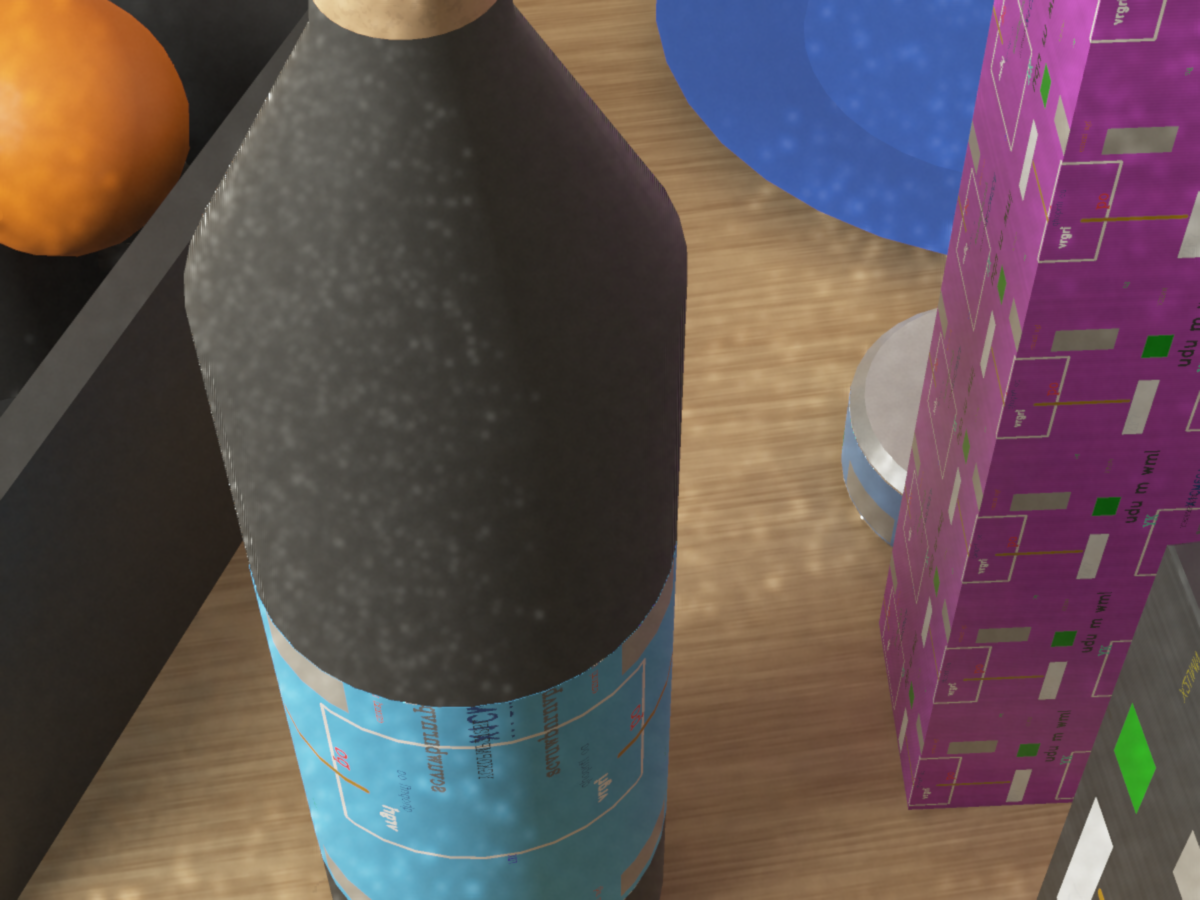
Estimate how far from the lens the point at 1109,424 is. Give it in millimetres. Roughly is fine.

417 millimeters, roughly.

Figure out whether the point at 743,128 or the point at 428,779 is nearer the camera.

The point at 428,779.

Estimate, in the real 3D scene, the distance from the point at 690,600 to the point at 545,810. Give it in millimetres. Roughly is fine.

Somewhere around 169 millimeters.

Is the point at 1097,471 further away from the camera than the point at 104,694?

no

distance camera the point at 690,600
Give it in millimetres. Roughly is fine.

I'd estimate 589 millimeters.

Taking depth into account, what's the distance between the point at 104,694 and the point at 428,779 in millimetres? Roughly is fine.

Around 166 millimeters, point to point.

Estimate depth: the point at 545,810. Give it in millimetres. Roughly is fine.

The camera is 427 millimeters from the point at 545,810.

